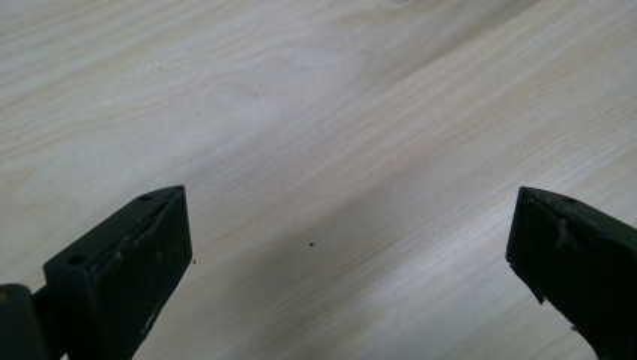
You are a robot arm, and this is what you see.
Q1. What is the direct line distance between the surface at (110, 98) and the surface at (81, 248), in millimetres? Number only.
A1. 102

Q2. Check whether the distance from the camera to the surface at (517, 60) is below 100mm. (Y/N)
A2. N

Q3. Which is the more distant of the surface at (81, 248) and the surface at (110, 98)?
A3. surface at (110, 98)

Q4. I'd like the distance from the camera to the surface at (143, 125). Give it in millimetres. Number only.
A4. 138

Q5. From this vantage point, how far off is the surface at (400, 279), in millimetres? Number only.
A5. 134

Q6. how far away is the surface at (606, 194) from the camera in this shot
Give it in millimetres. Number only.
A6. 147

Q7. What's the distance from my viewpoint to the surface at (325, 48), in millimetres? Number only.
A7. 149

